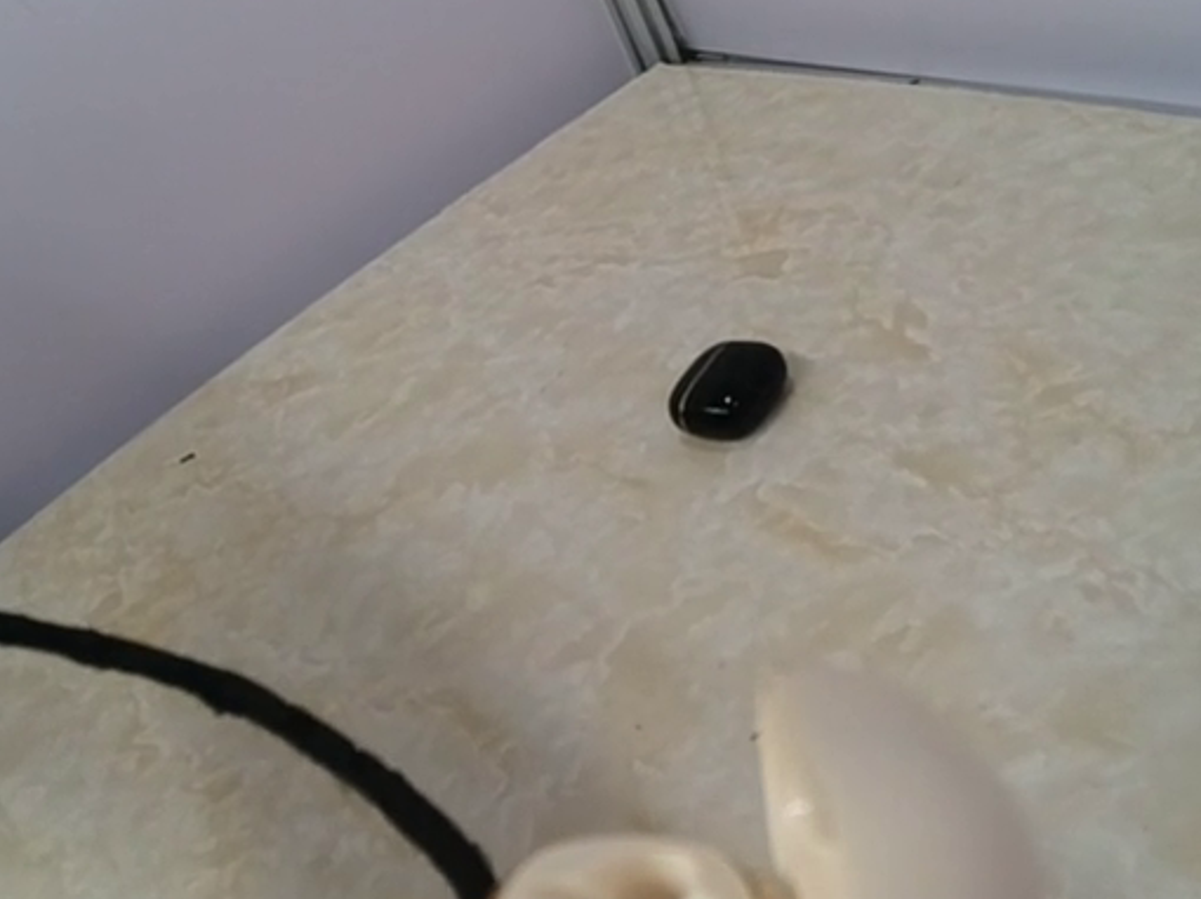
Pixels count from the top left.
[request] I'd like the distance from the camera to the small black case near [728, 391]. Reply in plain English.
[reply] Estimated at 20.1 inches.
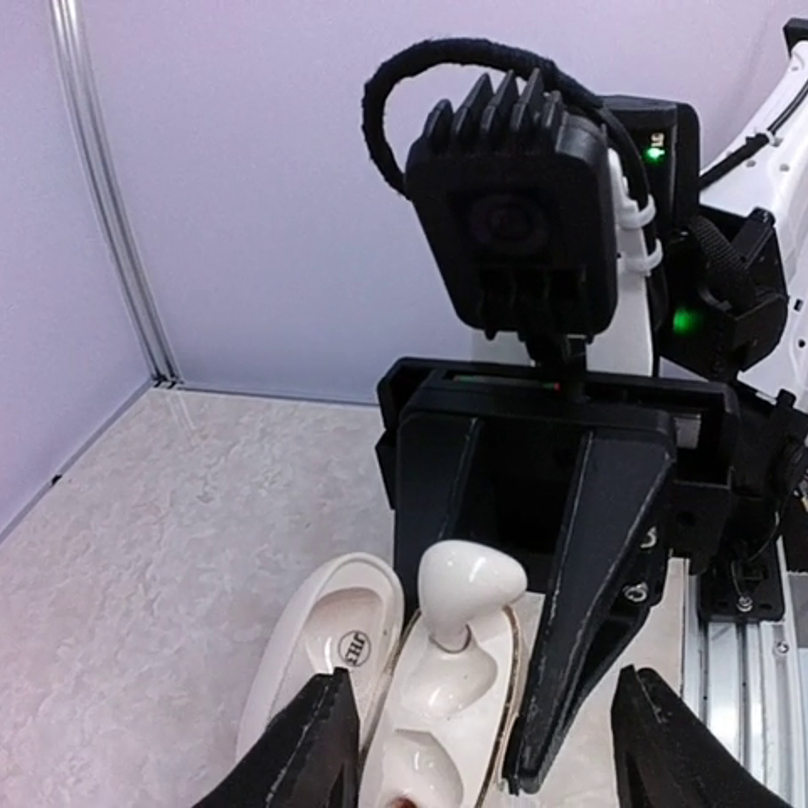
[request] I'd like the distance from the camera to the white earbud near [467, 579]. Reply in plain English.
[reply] Estimated at 3.8 inches.
